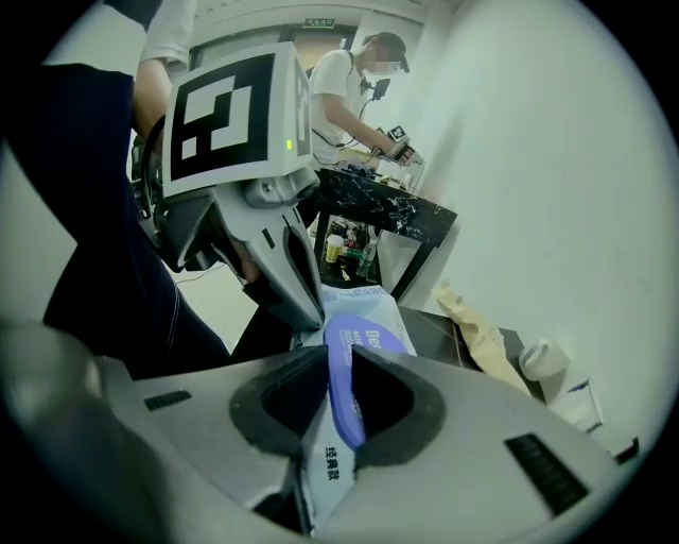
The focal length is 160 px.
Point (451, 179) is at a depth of 547 mm.
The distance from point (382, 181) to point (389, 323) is 523 mm.
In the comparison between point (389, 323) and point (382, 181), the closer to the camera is point (389, 323).
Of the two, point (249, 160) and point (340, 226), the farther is point (340, 226).
